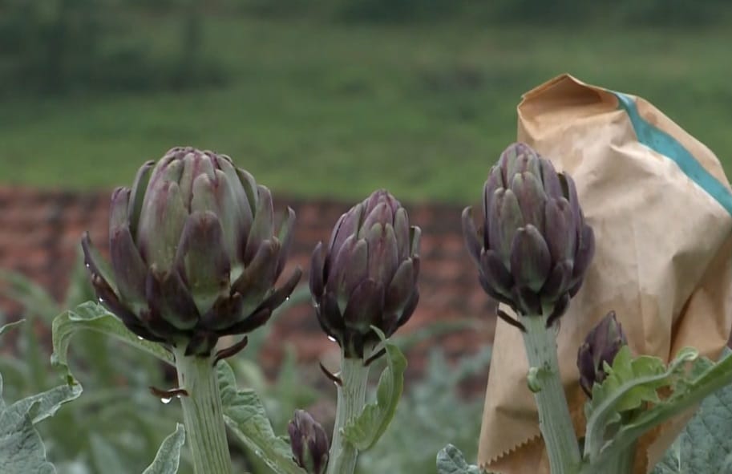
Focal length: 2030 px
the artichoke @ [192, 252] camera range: 922 mm
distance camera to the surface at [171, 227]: 929 mm
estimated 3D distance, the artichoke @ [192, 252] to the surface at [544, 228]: 165 mm
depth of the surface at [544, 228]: 950 mm
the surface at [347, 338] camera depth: 998 mm
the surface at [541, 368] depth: 951 mm
